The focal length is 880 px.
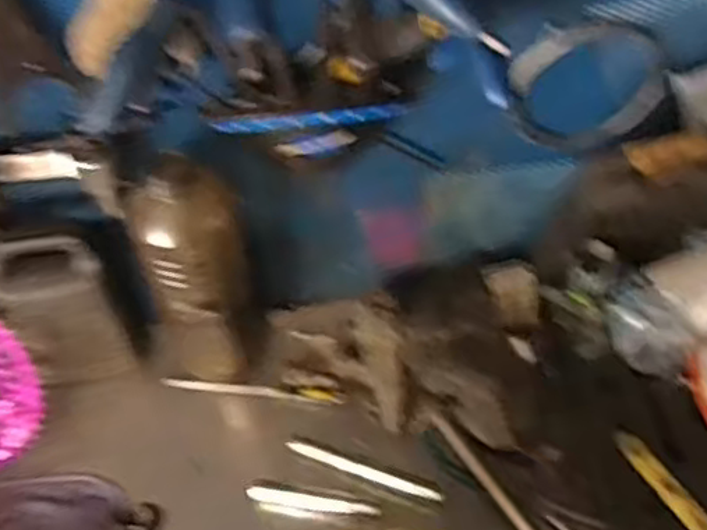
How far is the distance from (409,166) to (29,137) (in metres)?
0.282

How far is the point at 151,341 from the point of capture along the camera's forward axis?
81.0 cm

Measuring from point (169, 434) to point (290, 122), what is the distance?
1.158ft

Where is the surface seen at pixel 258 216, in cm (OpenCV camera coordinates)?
(-8.0, -4.0, 73.9)

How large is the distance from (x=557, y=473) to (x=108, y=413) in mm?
393

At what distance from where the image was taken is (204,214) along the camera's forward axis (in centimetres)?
63.4

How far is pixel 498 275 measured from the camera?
0.802 meters

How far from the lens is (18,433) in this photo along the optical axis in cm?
73.5

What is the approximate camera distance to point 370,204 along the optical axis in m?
0.740

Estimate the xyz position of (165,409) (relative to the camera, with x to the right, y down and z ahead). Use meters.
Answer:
(-0.171, 0.131, 0.800)

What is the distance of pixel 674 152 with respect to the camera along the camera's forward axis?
0.554 meters

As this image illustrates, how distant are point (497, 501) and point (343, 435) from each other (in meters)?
0.140

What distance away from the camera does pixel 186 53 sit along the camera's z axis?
0.573m

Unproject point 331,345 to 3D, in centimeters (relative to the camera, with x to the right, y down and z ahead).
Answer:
(-2.1, 7.3, 80.2)

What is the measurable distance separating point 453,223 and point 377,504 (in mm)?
247

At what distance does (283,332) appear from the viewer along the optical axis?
845 millimetres

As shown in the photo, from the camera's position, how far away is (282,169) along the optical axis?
69.9cm

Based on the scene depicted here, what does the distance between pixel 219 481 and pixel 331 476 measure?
0.096 m
